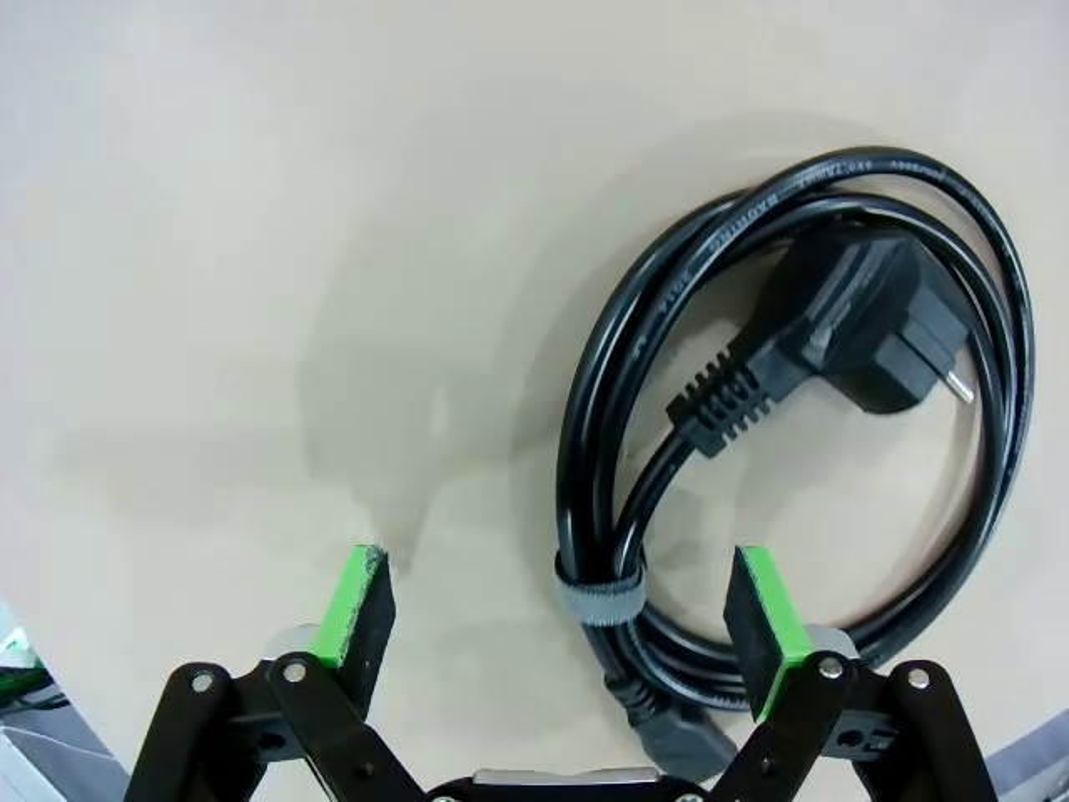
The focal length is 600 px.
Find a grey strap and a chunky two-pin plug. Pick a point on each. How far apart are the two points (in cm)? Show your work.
Grey strap: at (598, 598), depth ~ 13.3 cm
Chunky two-pin plug: at (852, 343), depth ~ 10.6 cm
Gap across the image ~ 7.3 cm
Depth gap = 13.3 - 10.6 = 2.7 cm
Distance = sqrt(gap across the image**2 + depth gap**2) = sqrt(7.3**2 + 2.7**2) = 7.8 cm
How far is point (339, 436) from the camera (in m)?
0.141
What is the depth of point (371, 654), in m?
0.113
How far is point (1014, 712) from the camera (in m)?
0.198
